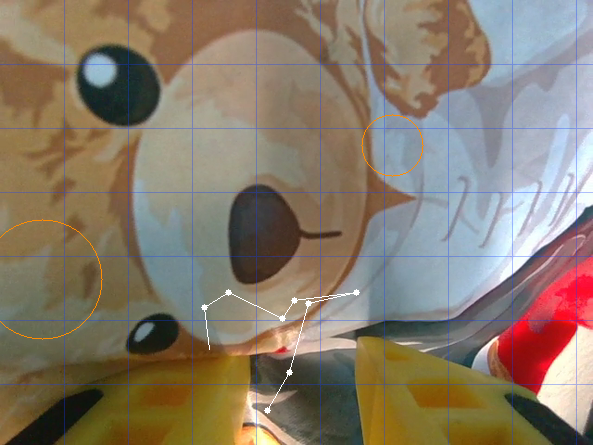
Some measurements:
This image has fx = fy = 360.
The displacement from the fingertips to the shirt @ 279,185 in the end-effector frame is 0 cm left, 5 cm up and 1 cm back.
